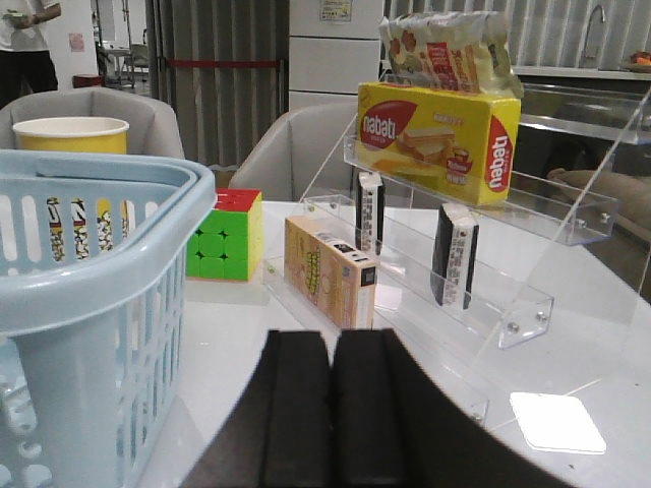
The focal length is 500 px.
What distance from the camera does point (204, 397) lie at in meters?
0.413

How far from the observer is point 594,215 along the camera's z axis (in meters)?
0.379

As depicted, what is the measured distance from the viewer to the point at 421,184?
50.5 centimetres

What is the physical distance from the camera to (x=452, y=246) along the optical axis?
39.8 cm

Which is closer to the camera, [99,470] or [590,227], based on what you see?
[99,470]

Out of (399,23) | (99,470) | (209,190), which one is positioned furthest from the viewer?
(399,23)

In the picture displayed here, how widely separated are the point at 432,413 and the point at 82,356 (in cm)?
19.1

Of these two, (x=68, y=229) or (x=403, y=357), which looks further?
(x=68, y=229)

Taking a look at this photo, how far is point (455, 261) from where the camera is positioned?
0.404 meters

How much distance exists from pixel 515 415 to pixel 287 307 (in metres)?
0.254

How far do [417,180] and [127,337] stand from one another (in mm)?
335

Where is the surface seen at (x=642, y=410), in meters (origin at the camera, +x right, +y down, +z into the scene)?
(0.266, 0.148, 0.419)

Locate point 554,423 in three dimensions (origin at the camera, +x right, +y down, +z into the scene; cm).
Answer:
(18.4, 15.1, 40.0)

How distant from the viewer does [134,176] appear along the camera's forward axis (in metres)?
0.388

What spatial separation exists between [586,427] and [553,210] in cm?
17.3

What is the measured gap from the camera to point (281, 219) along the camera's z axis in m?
0.844

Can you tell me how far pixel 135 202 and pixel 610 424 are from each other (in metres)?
0.413

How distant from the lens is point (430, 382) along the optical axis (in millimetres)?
92

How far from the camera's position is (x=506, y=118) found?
426 mm

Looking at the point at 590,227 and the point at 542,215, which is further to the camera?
the point at 542,215

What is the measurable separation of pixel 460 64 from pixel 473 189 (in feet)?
0.440

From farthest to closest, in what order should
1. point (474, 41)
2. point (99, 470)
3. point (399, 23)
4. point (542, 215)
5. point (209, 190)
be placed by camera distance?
point (399, 23)
point (474, 41)
point (542, 215)
point (209, 190)
point (99, 470)

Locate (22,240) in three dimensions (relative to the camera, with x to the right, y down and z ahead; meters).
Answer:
(-0.237, 0.006, 0.400)
